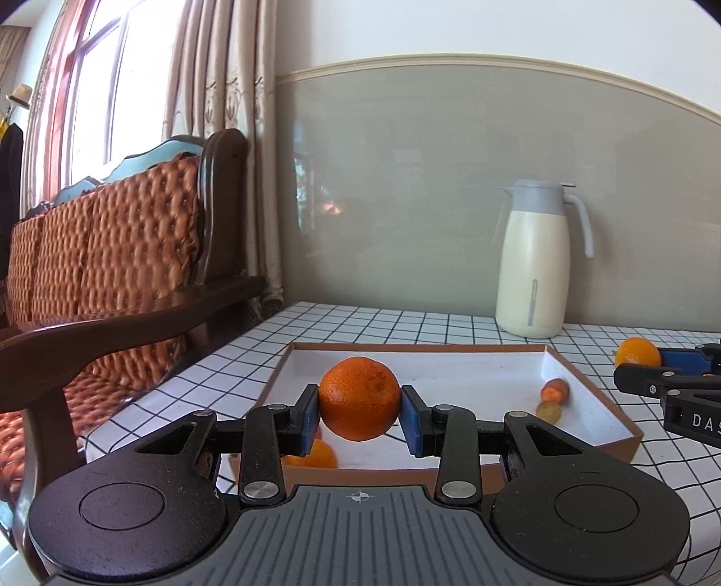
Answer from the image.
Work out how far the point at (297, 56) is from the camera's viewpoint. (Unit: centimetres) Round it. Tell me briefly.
The camera is 67cm from the point at (297, 56).
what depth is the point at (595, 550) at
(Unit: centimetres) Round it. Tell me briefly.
4cm, roughly.
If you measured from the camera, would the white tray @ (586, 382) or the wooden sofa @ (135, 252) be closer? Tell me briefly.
Pretty sure it's the white tray.
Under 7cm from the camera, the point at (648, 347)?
nope
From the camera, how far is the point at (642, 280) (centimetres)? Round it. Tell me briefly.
The depth is 56cm.
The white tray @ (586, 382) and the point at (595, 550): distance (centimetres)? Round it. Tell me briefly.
My estimate is 34cm.
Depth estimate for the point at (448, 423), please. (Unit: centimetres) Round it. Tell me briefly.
Depth: 9cm.
